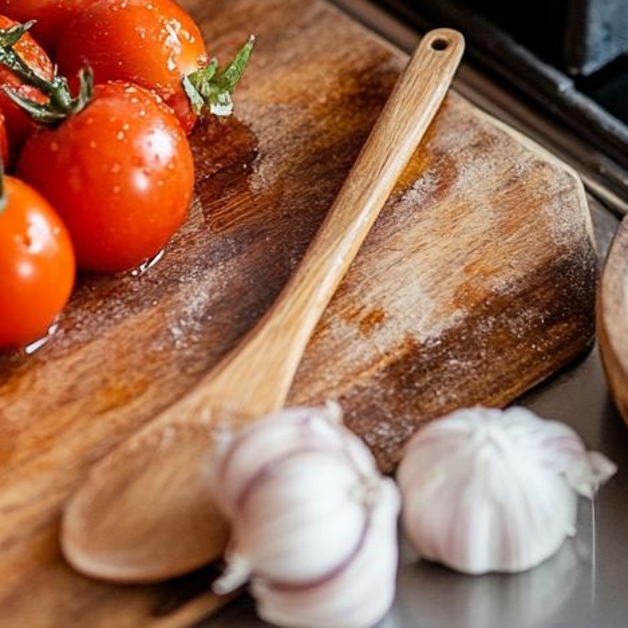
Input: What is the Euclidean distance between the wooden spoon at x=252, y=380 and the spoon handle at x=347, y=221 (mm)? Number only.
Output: 62
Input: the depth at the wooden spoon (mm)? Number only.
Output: 779
